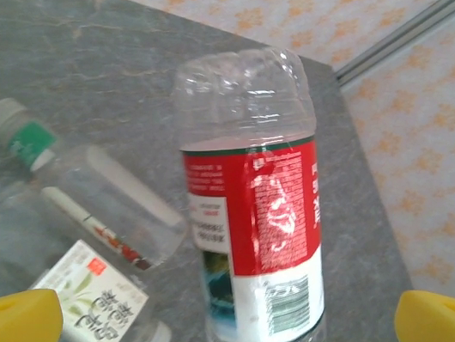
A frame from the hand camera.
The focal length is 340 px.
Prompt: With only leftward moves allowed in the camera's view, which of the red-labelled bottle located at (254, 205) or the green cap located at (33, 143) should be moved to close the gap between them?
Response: The red-labelled bottle

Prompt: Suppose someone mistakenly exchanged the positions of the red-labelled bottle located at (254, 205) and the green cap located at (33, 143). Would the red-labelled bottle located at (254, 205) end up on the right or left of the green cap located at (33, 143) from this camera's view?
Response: Left

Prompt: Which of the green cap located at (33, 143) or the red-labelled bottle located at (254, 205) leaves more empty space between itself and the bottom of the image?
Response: The green cap

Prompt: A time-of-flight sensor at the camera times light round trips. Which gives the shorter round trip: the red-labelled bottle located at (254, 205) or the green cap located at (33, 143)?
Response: The red-labelled bottle

